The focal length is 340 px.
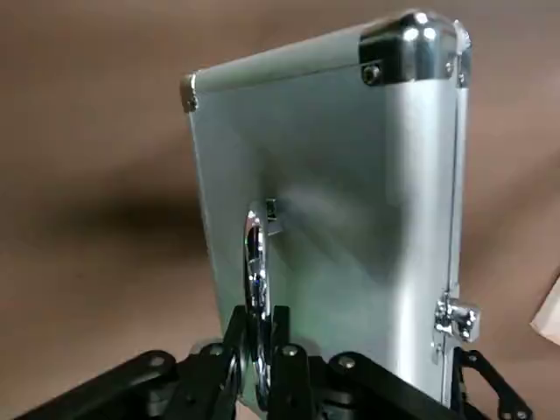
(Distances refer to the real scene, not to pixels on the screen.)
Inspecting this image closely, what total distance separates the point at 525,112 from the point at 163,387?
1.475 ft

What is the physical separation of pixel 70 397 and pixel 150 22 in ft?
1.116

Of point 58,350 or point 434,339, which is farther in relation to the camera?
point 58,350

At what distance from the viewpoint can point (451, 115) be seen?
0.389 ft

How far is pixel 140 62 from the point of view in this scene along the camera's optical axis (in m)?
0.333

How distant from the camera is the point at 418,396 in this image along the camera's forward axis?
87 mm

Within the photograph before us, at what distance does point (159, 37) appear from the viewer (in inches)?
12.94

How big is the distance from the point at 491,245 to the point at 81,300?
19.85 inches

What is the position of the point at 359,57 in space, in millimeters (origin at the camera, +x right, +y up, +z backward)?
(27, 54, -115)

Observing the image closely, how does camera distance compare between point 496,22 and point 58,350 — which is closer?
point 496,22

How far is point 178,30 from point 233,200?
0.242m

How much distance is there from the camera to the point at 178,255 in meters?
0.393

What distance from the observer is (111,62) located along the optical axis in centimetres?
33.1

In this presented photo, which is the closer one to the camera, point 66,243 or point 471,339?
point 471,339

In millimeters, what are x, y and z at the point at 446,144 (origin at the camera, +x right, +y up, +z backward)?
(58, 25, -119)

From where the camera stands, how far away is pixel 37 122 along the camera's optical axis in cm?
34.1

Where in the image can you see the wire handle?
(255, 262)

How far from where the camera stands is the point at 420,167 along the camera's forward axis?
11.7 cm
